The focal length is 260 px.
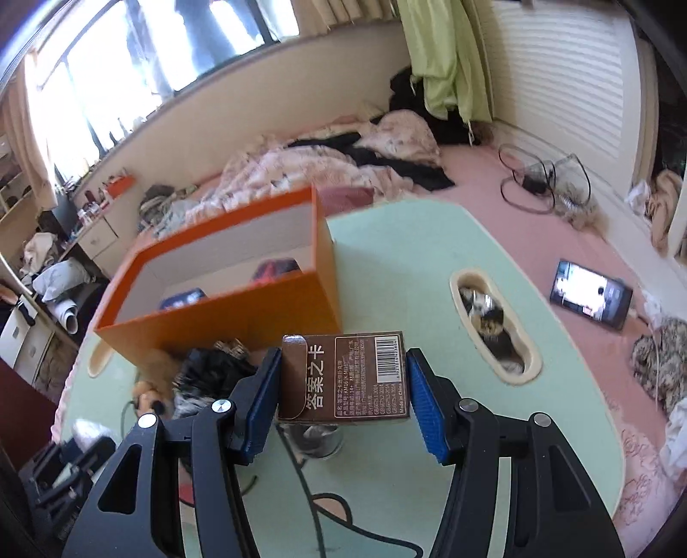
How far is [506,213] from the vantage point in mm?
454

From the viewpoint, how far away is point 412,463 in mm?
123

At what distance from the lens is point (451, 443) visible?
0.201 ft

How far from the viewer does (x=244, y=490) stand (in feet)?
0.435

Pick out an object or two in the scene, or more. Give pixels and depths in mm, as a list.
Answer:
- glossy brown printed carton (344, 378): 106 mm
- rectangular orange cardboard box (241, 318): 166 mm

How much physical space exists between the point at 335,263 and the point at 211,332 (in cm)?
12.8

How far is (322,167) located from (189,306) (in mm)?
501

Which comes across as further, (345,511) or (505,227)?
(505,227)

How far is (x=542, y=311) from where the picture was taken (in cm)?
15.3

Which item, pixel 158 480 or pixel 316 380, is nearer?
pixel 158 480

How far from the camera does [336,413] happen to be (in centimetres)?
9.7

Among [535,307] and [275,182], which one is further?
[275,182]

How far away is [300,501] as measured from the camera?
12.1 centimetres

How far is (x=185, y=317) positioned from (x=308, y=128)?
103.4 cm

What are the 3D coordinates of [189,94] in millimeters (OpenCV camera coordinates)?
(-676, -889, 827)

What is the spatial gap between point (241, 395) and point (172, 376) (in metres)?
0.149

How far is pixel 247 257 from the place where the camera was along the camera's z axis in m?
0.287

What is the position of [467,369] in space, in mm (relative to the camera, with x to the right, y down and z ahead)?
(80, 49, 145)
